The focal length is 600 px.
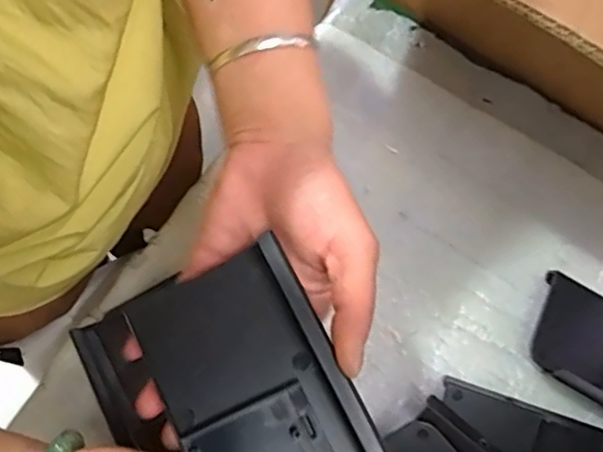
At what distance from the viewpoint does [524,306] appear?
0.50 metres

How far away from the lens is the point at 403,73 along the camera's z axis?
53.4 cm

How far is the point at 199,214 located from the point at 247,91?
0.19 metres

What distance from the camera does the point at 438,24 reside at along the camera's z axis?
0.55 metres

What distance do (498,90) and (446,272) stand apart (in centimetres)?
17.1

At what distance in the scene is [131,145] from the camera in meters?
0.29

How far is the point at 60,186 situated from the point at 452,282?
0.34 m

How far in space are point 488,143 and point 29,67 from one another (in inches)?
16.90

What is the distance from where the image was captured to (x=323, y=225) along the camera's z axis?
0.27m

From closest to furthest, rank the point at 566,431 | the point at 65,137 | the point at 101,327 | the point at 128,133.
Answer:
the point at 65,137 → the point at 128,133 → the point at 101,327 → the point at 566,431

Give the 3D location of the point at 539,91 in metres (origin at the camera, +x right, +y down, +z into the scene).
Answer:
(0.196, -0.114, 0.553)

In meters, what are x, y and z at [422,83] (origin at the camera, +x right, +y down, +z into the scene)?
(0.098, -0.121, 0.534)

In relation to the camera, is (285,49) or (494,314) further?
(494,314)

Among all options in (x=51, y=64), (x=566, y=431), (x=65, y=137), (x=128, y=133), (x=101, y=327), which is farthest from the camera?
(x=566, y=431)

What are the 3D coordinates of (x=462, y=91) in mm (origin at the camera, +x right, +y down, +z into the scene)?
(131, -114, 540)

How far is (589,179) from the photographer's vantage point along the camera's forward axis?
538mm

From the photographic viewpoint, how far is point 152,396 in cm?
27.4

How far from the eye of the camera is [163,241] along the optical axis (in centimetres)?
46.3

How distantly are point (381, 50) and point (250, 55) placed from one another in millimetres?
275

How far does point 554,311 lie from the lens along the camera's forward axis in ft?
1.57

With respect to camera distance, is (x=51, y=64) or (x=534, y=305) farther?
(x=534, y=305)

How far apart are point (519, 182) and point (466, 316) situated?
122mm

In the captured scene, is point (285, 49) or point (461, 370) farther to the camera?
point (461, 370)
